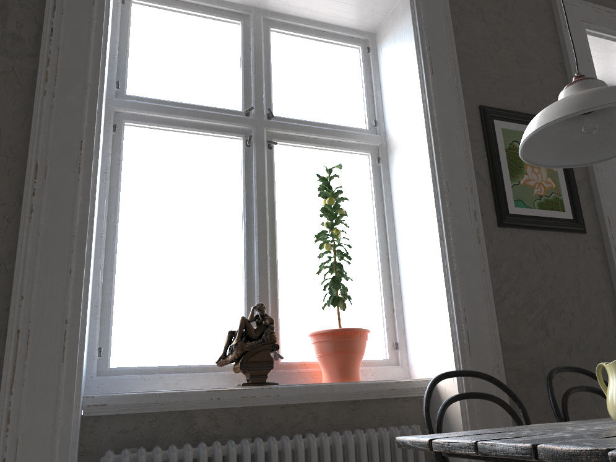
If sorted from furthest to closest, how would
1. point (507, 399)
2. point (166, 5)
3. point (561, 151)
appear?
point (166, 5)
point (507, 399)
point (561, 151)

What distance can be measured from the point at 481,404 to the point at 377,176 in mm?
1206

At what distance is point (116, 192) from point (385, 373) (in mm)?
1392

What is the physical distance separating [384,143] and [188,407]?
5.26 ft

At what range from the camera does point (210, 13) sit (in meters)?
2.73

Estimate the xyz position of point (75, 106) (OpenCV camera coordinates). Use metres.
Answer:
(-0.80, -0.43, 1.92)

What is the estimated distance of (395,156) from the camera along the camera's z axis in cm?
271

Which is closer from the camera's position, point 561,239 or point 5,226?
point 5,226

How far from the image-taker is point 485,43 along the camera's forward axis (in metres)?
2.77

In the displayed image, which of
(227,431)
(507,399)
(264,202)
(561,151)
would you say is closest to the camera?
(561,151)

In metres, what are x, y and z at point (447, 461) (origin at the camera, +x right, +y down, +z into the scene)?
(0.45, 0.74, 1.74)

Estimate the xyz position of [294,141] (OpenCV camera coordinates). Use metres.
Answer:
(-0.07, -0.43, 2.67)

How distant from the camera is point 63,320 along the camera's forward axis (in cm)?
170

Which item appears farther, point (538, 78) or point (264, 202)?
point (538, 78)

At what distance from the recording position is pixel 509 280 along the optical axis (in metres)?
2.37

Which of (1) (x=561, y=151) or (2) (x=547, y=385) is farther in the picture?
(2) (x=547, y=385)

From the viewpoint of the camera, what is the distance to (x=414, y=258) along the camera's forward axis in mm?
2485

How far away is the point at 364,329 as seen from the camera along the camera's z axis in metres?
2.22

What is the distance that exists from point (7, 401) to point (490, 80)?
2421 millimetres

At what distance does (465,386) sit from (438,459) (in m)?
0.44

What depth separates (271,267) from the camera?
7.98 feet

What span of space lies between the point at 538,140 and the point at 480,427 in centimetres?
112

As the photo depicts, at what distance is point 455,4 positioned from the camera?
2.78m
